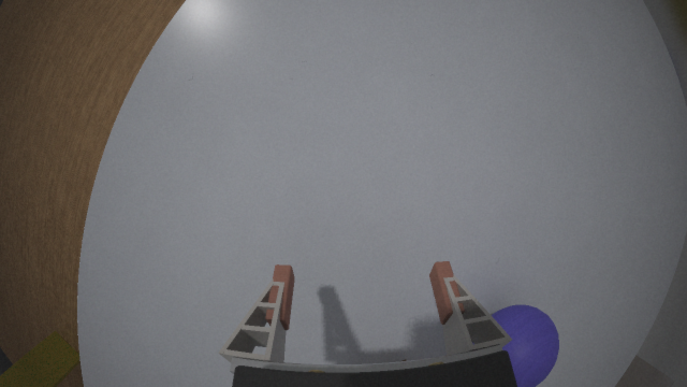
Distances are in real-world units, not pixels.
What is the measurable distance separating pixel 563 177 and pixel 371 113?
0.541 ft

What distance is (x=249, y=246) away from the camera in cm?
13.9

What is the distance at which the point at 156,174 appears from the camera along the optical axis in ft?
0.42

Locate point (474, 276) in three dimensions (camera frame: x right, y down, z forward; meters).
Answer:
(0.090, 0.057, 0.158)

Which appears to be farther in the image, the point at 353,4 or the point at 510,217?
the point at 510,217

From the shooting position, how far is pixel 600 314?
7.72 inches

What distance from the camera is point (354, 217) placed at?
0.14 metres

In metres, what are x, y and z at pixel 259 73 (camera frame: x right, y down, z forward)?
(-0.046, -0.066, 0.128)

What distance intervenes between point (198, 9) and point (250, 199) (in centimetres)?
12.6

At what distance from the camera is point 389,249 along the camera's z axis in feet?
0.49

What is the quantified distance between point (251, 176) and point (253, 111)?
0.116 feet

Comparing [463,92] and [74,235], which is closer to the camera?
[463,92]

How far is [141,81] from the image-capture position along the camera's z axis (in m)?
0.12

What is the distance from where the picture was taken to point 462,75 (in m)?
0.14

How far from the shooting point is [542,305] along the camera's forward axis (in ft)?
0.57

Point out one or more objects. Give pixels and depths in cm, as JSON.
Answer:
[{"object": "ball", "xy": [529, 343], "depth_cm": 11.0}]

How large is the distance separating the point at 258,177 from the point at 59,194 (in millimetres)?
1739

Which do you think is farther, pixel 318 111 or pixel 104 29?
pixel 104 29
